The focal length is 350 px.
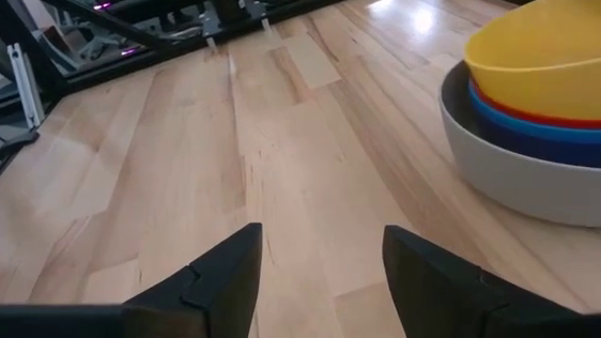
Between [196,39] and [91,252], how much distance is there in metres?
0.464

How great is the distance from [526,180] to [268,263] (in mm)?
161

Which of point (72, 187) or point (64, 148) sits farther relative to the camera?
point (64, 148)

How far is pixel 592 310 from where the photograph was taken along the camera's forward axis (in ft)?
0.545

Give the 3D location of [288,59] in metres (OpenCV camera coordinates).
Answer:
(-0.018, -0.156, 0.498)

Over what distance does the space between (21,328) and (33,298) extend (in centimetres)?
30.5

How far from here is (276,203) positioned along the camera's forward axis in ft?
0.910

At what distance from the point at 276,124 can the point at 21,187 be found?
0.318m

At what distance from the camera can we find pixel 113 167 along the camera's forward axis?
0.388m

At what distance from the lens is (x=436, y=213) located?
232mm

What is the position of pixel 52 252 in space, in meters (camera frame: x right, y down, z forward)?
(-0.219, 0.074, 0.299)

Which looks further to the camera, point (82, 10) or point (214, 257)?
point (82, 10)

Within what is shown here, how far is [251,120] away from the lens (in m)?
0.390

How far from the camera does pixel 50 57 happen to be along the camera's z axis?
612 millimetres

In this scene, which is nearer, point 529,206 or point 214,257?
point 214,257

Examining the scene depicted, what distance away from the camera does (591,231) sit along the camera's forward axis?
0.196m

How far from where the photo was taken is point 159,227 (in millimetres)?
291

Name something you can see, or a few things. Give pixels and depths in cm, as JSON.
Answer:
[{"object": "blue bowl", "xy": [556, 144], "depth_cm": 17.4}, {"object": "grey bowl", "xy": [536, 170], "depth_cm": 17.4}]
